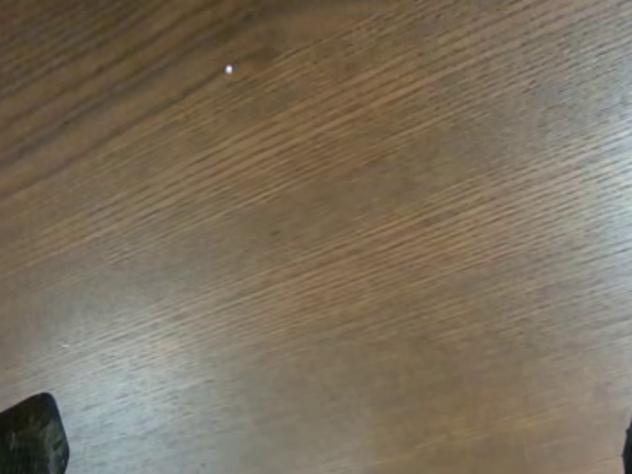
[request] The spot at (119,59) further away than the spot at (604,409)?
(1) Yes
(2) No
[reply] (2) No
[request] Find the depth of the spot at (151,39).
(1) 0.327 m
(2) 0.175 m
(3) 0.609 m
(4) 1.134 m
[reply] (2) 0.175 m
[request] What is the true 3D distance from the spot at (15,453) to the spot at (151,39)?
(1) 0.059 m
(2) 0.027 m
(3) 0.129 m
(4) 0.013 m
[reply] (3) 0.129 m
